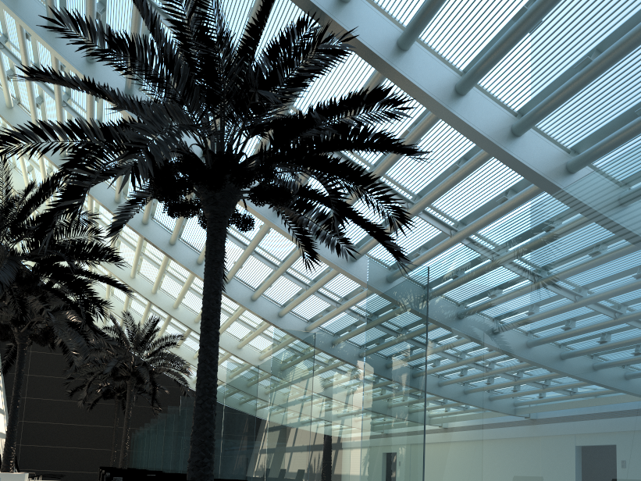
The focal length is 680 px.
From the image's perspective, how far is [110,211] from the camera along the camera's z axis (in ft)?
65.8

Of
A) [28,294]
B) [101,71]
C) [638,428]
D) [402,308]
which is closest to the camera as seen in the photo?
[638,428]

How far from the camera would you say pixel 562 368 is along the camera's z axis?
3626mm

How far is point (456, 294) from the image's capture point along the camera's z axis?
16.0ft

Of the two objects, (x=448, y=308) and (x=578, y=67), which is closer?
(x=448, y=308)

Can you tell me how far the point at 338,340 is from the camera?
7.13m

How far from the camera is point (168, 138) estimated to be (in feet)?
22.9

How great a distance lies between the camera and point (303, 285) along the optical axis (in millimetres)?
18049

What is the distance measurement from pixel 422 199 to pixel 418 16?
3725 mm

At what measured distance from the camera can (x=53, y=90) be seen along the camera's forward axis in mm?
17439

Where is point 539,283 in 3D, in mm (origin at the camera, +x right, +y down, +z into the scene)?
(1266, 249, 3984)

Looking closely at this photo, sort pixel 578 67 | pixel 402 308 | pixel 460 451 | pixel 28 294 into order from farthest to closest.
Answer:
pixel 28 294 → pixel 578 67 → pixel 402 308 → pixel 460 451

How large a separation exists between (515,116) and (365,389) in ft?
20.5

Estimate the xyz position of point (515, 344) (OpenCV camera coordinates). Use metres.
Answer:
(1.18, 0.63, 4.08)

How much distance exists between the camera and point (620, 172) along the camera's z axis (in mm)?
3535

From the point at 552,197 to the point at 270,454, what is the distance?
461cm

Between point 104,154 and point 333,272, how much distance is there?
30.2 feet

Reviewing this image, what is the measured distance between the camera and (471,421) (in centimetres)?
437

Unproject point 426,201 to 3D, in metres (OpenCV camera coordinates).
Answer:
(1.81, -0.64, 11.99)

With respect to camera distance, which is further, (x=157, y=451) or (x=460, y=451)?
(x=157, y=451)

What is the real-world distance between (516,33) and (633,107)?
1.89m

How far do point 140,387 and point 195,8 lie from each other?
89.0 feet
